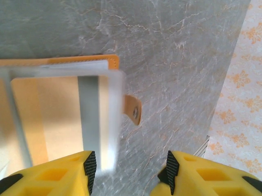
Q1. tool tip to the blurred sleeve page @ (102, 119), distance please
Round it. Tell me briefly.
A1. The straight-line distance between the gripper tips and the blurred sleeve page @ (102, 119) is 6 cm.

